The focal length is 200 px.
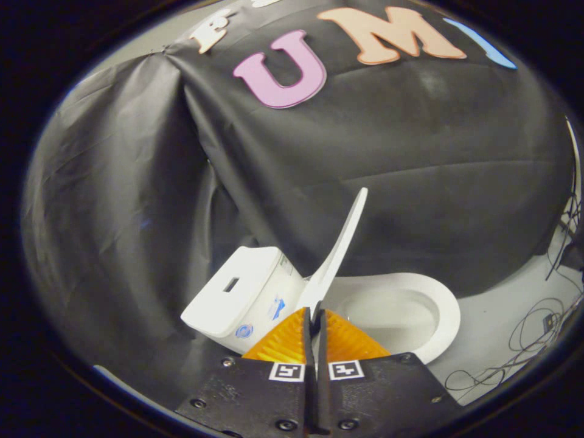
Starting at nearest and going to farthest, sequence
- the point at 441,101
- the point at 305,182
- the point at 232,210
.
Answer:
the point at 441,101 → the point at 305,182 → the point at 232,210

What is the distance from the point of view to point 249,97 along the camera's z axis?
0.488 metres

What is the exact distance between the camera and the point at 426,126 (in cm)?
32.6

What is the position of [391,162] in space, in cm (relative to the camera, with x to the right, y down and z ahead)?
(23.8, -16.2, 41.7)

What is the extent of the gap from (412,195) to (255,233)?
519 millimetres

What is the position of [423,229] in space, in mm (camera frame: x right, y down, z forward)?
(362, 30, 455)

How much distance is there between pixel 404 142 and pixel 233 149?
0.511 m

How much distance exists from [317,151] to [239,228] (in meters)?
0.398

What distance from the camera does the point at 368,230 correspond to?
536 mm

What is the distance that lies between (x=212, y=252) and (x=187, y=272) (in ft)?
0.369

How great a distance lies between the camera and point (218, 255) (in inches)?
23.42

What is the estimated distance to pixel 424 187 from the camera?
0.404 metres

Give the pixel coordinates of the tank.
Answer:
(234,292)

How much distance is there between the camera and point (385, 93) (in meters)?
0.327

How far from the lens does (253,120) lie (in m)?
0.521

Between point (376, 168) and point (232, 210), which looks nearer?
point (376, 168)

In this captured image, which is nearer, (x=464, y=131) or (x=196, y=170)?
(x=464, y=131)

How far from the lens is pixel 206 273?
0.545m
